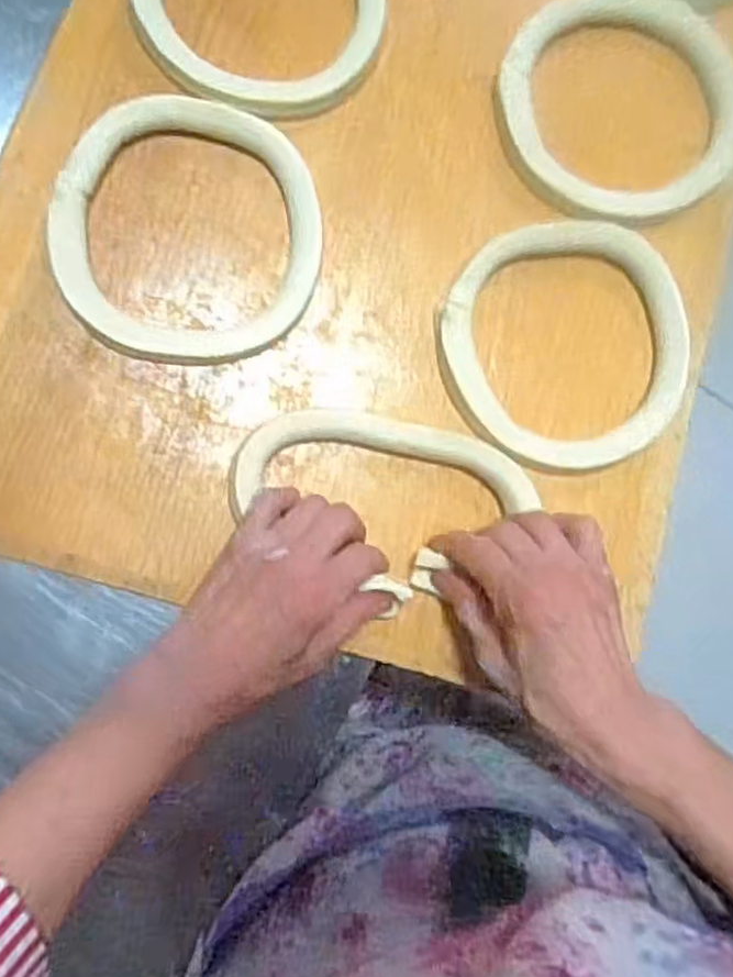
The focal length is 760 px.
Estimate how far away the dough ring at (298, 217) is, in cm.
45.1
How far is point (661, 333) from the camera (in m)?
0.452
